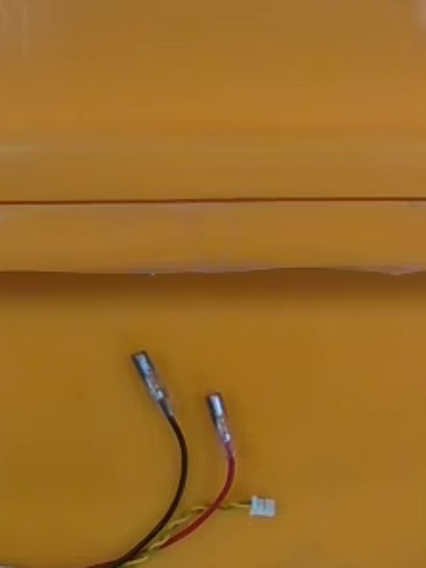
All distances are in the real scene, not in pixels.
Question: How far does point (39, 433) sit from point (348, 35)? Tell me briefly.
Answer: I get 15.8 centimeters.

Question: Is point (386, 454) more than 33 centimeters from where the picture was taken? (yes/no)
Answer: no

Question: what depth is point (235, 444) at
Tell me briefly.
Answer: 24.7 centimeters from the camera.

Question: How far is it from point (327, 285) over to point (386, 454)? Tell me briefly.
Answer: About 6.0 centimeters.

